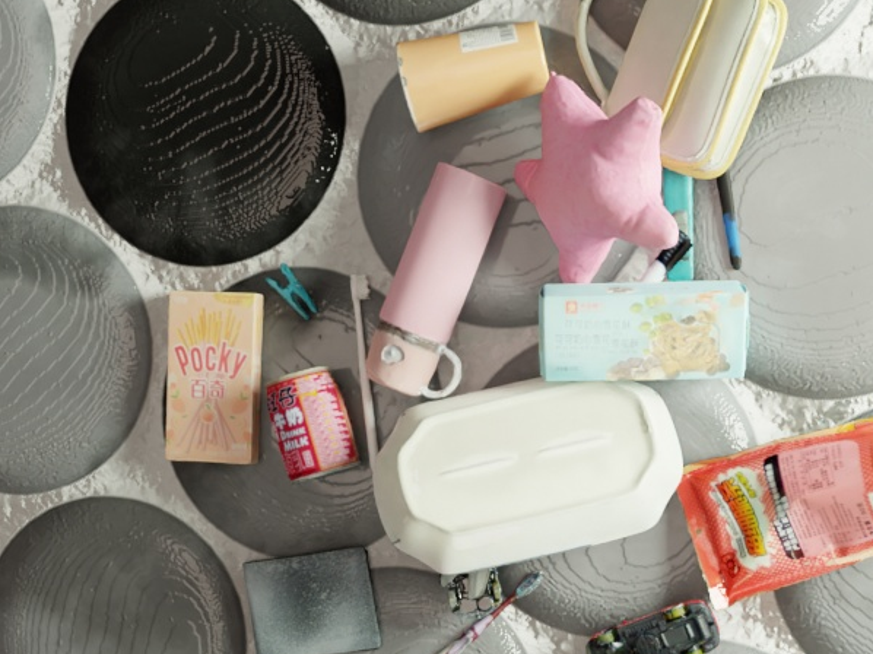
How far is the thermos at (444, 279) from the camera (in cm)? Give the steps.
Edges: (463, 169), (407, 396)
True span parallel to the image plane ≈ 20.5 cm
Span in the image = sqrt((463 - 407)^2 + (396 - 169)^2) = 234 px
Focal length ≈ 1340 px
Depth = focal length * true span / span in the image = 1340 * 20.5 / 234 = 117.4 cm
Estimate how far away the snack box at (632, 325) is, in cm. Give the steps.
Edges: (541, 334), (749, 329)
True span parallel to the image plane ≈ 17.6 cm
Span in the image = sqrt((749 - 541)^2 + (334 - 329)^2) = 208 px
Depth = focal length * true span / span in the image = 1340 * 17.6 / 208 = 113.4 cm
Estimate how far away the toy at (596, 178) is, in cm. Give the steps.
Edges: (563, 73), (563, 282)
True span parallel to the image plane ≈ 17.3 cm
Span in the image = 282 - 73 = 209 px
Depth = focal length * true span / span in the image = 1340 * 17.3 / 209 = 110.9 cm
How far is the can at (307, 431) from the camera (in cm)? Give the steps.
Edges: (297, 371), (327, 475)
True span parallel to the image plane ≈ 9.7 cm
Span in the image = sqrt((327 - 297)^2 + (475 - 371)^2) = 108 px
Depth = focal length * true span / span in the image = 1340 * 9.7 / 108 = 120.4 cm
